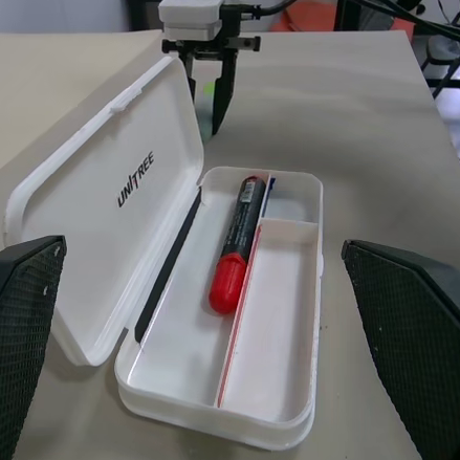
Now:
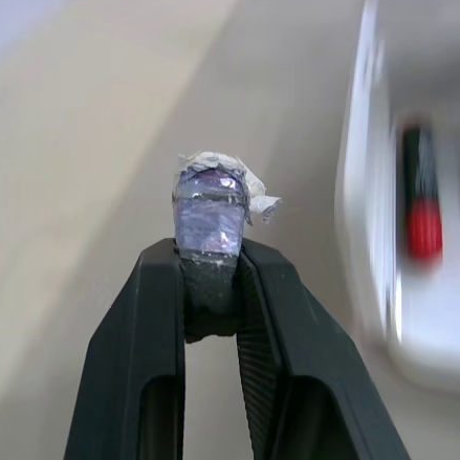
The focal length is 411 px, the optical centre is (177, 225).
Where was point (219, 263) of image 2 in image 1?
moved
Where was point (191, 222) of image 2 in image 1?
moved
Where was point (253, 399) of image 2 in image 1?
on the gripper
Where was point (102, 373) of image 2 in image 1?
on the gripper
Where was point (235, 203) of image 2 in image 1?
moved
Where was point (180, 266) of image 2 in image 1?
on the gripper
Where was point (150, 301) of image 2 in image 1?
on the gripper
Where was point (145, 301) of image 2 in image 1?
on the gripper
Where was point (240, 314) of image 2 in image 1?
on the gripper
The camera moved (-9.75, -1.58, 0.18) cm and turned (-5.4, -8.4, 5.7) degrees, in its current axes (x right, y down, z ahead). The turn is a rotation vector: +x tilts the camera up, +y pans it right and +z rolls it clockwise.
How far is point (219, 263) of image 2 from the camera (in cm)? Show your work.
Match in image 1: it moved, so can't triangulate
Depth by eye ≈ 8.4 cm
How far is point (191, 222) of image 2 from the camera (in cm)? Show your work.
Match in image 1: it moved, so can't triangulate
Depth by eye ≈ 8.8 cm
